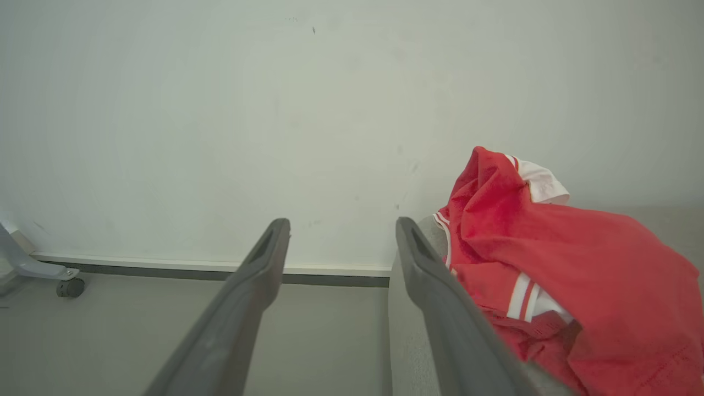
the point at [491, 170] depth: 0.27 m
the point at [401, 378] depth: 0.31 m
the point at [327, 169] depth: 0.55 m
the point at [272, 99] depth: 0.49 m
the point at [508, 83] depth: 0.43 m
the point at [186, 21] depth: 0.43 m
